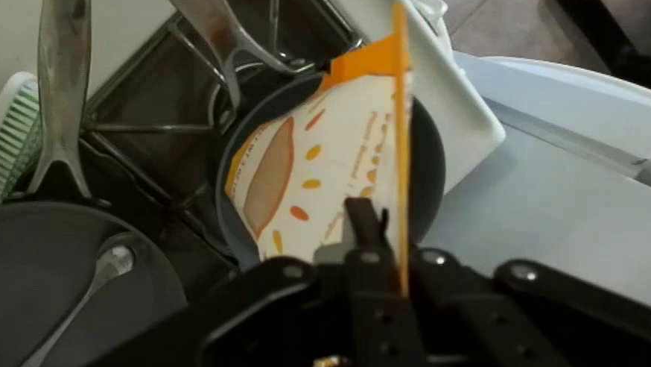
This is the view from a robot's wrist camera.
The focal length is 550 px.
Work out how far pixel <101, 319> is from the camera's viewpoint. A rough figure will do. 433 mm
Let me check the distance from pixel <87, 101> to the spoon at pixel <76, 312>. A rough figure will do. 169 mm
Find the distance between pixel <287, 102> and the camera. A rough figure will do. 340 mm
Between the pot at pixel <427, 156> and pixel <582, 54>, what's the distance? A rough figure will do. 1537 mm
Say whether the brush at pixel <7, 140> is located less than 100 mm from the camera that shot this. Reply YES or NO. NO
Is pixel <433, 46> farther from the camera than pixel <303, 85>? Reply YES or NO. YES
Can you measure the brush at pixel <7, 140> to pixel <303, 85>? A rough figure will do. 219 mm
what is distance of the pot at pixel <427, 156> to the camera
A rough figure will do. 390 mm
